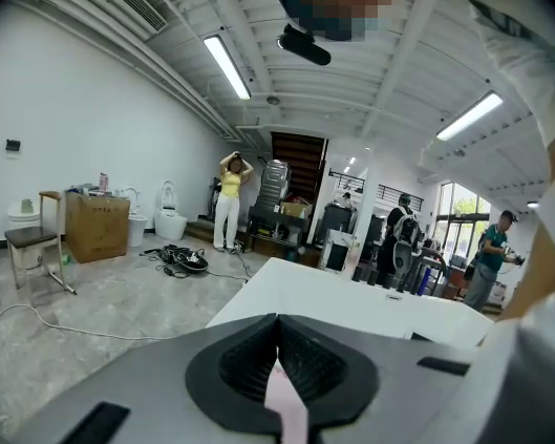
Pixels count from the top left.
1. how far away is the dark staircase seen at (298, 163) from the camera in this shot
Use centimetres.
About 418.7 centimetres.
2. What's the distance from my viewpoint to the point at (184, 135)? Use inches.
About 107.9 inches.
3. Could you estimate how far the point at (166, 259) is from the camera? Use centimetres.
About 159.3 centimetres.
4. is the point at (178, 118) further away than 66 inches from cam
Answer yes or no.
Yes.
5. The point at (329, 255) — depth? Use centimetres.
About 252.0 centimetres.
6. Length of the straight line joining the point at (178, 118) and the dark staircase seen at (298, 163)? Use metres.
About 3.015 metres.
